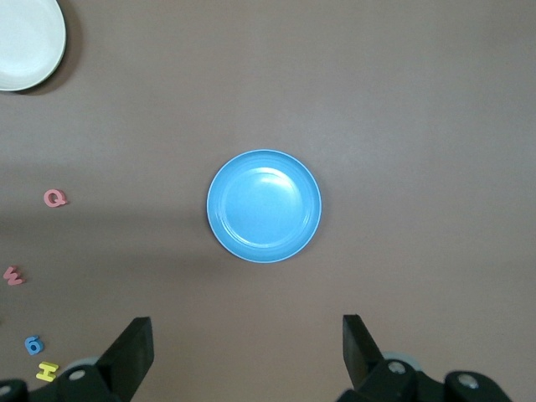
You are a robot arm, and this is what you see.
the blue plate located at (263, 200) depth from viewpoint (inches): 22.6
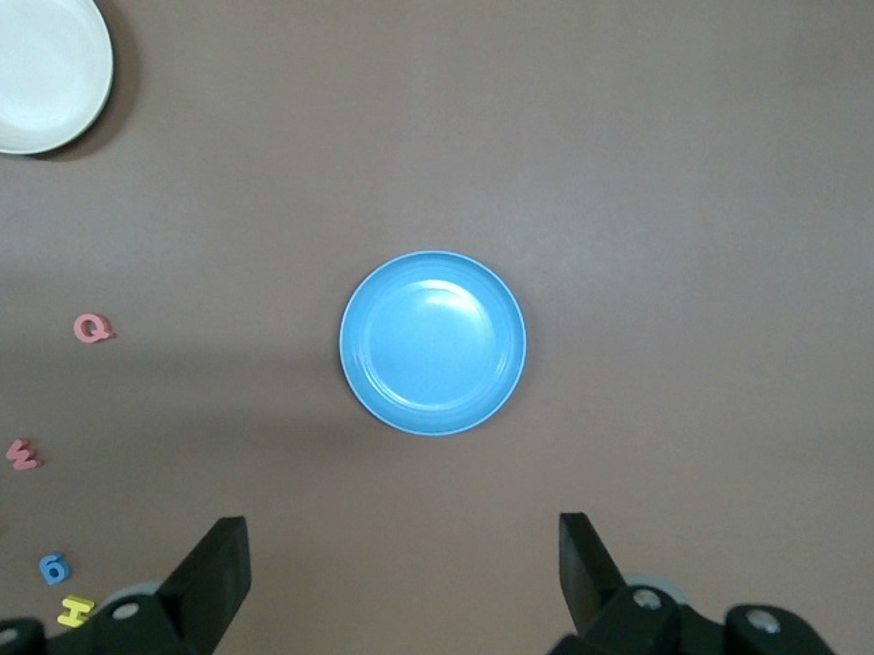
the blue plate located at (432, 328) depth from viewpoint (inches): 22.6
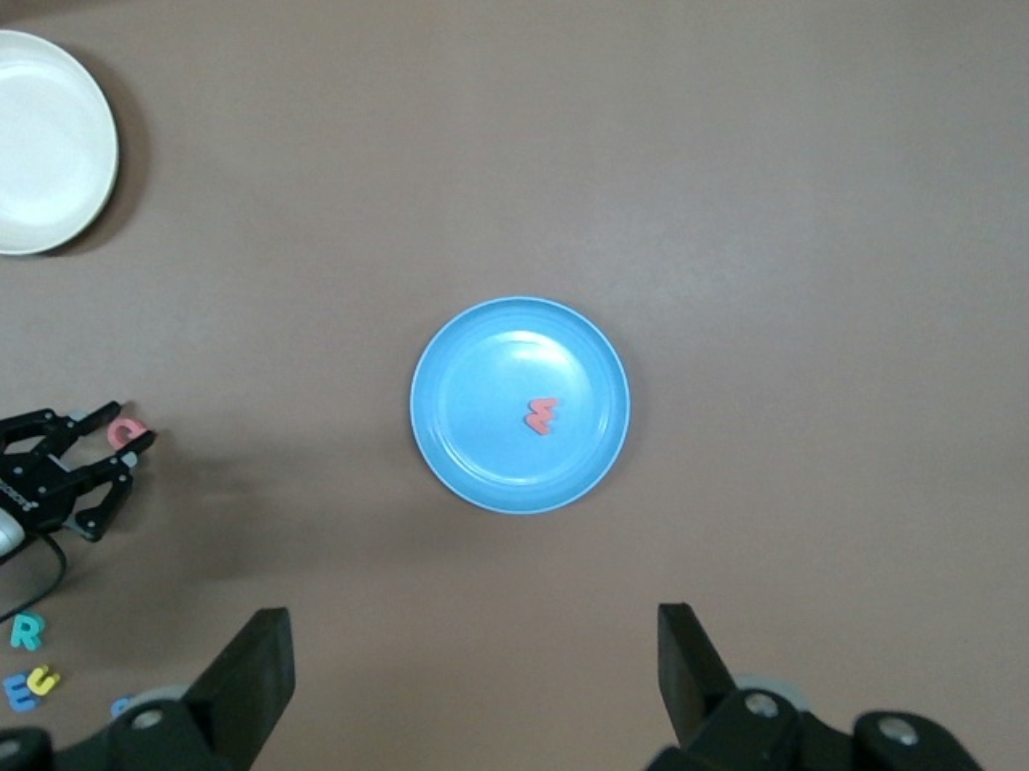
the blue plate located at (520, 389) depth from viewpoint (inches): 22.6
